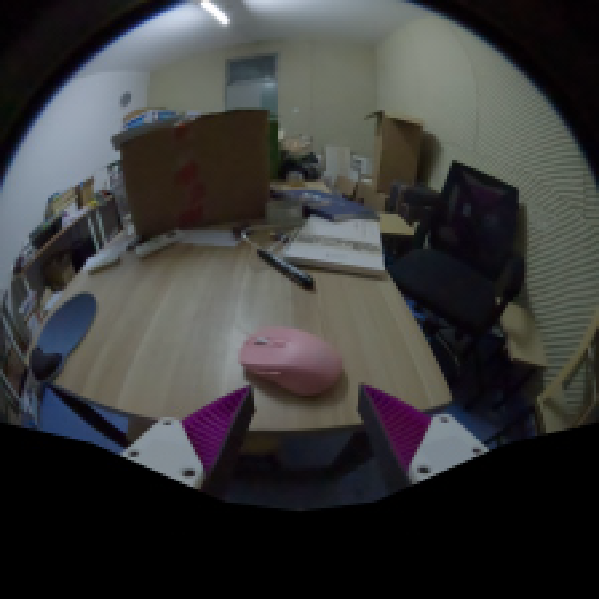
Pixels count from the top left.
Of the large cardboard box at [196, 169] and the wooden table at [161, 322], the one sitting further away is the large cardboard box.
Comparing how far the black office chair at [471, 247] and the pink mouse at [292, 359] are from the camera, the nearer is the pink mouse.
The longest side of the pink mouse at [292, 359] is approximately 10.6 cm.
